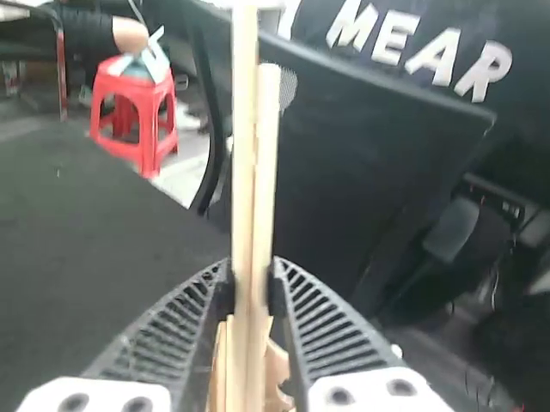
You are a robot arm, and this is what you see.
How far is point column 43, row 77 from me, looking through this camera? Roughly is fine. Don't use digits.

six feet

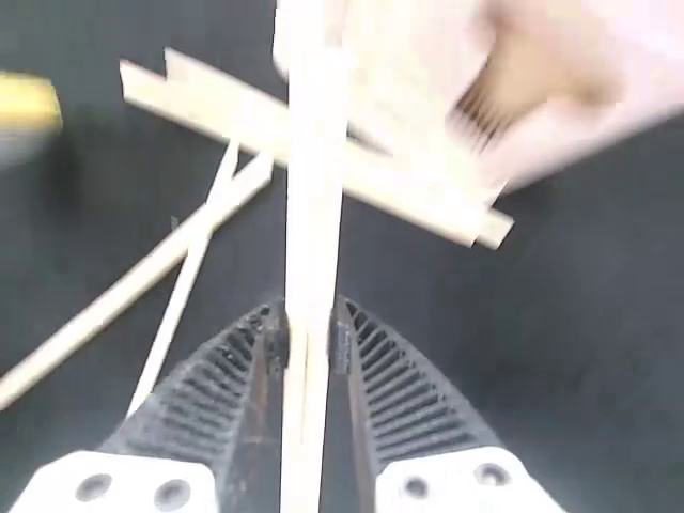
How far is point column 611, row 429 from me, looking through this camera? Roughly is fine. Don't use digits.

one foot

